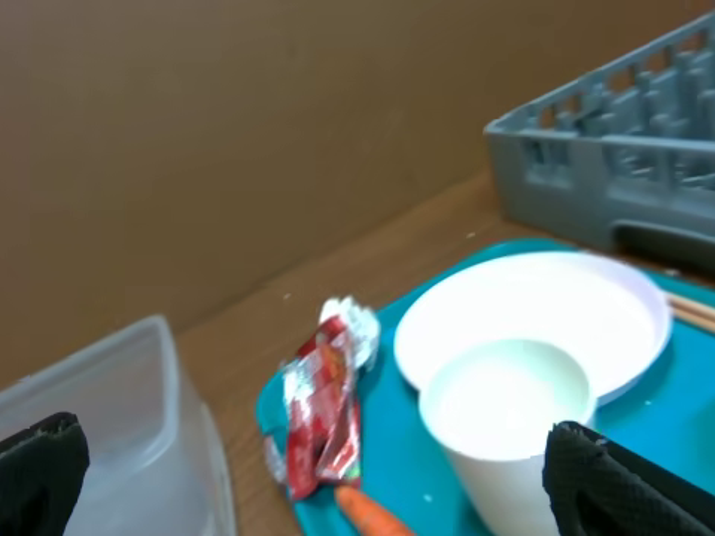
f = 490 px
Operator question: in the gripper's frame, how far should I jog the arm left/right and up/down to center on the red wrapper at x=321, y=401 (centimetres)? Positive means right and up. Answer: 0.3, -17.6
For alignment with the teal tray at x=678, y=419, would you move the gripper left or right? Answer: right
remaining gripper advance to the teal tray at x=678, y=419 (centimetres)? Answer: 13.4
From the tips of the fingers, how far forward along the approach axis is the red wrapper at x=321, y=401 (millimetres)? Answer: 211
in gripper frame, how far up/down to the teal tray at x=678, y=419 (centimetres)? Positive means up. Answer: -12.2
